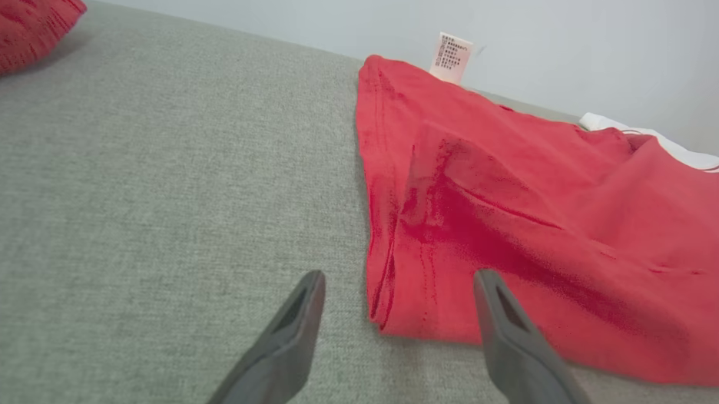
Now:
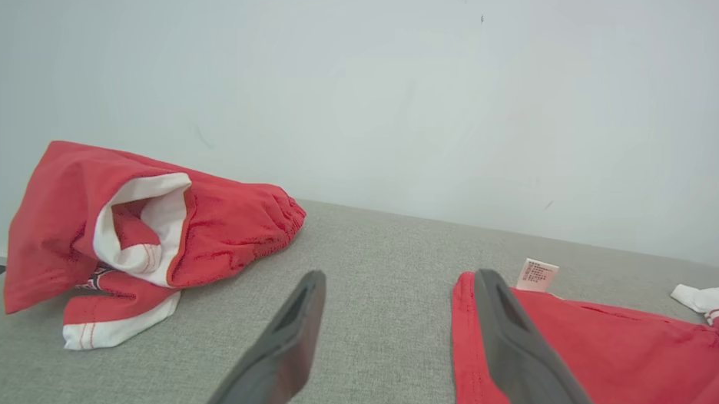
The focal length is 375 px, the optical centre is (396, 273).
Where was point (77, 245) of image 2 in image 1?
out of view
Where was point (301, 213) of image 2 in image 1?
[73, 3]
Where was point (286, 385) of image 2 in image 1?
on the gripper
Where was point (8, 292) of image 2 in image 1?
out of view
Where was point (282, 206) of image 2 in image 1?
out of view
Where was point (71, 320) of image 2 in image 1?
out of view
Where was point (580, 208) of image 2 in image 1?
[514, 59]
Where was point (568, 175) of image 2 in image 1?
[504, 10]
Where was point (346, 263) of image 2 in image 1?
[157, 92]
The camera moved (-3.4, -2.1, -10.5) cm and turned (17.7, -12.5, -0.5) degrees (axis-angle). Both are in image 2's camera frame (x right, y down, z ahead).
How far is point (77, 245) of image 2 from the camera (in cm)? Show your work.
In image 1: out of view, so can't triangulate
Depth by eye ≈ 22.8 cm
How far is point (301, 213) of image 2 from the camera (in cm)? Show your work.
In image 1: (73, 3)
Lens distortion: too large to triangulate
Depth by eye ≈ 36.9 cm
